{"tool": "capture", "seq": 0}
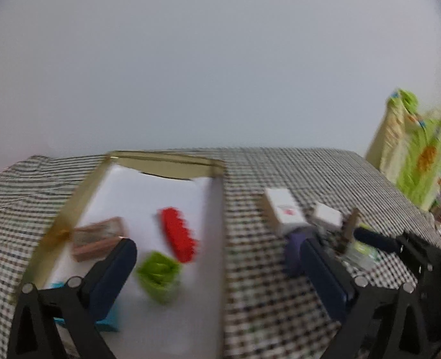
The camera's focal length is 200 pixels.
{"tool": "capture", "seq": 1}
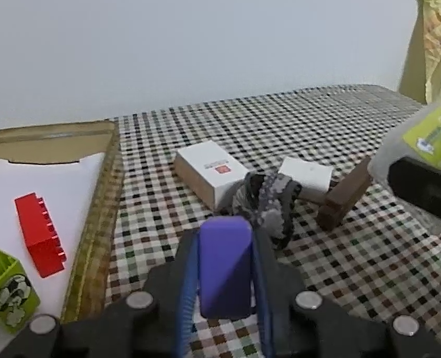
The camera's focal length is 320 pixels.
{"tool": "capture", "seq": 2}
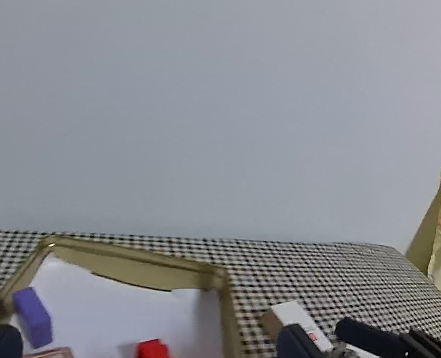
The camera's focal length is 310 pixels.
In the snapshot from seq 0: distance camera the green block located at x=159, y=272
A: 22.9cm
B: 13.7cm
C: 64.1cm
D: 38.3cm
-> B
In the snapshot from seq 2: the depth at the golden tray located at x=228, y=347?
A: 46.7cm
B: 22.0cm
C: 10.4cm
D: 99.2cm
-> B
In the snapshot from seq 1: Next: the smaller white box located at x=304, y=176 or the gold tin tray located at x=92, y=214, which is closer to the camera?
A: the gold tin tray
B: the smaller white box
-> A
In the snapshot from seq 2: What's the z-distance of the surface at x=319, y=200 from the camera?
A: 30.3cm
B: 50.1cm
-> B
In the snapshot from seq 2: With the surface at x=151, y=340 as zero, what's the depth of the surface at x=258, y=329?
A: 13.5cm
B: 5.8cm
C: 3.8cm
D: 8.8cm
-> D
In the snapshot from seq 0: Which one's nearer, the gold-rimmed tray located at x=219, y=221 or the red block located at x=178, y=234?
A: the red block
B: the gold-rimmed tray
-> A
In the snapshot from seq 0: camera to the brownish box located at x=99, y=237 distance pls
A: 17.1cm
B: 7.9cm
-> A
